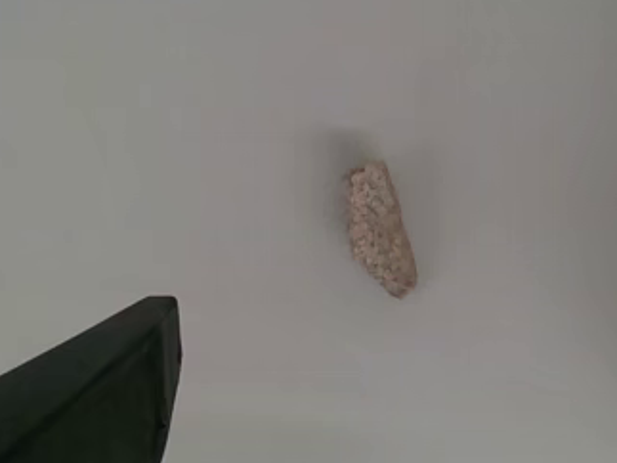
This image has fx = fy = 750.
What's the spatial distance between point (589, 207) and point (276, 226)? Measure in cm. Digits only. 16.1
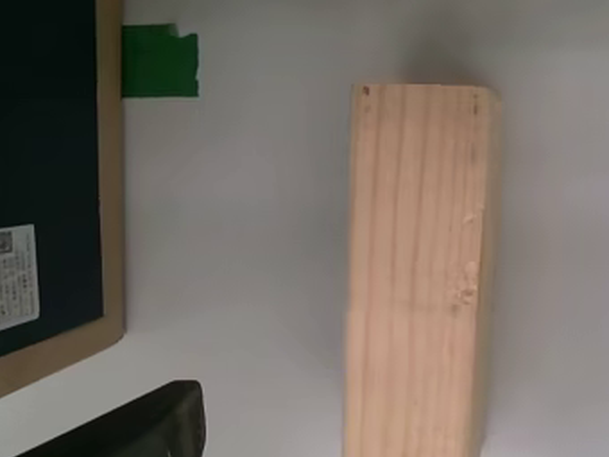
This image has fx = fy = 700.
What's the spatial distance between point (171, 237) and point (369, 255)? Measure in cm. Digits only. 10.6
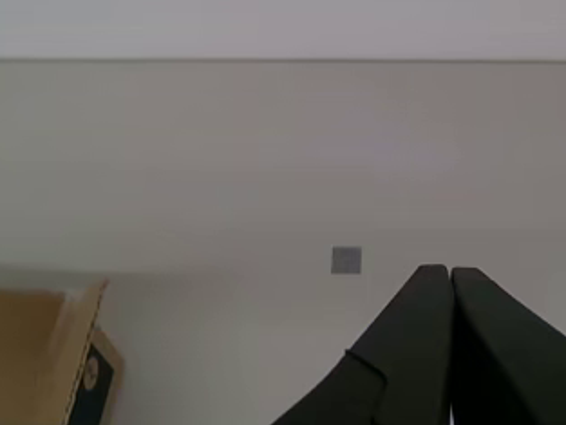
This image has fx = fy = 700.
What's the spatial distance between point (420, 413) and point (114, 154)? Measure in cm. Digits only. 61.7
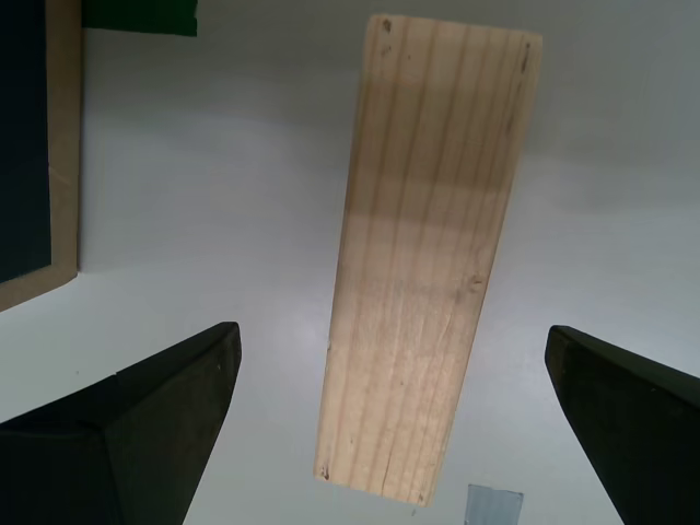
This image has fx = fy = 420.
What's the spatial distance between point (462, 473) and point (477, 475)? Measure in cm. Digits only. 0.7
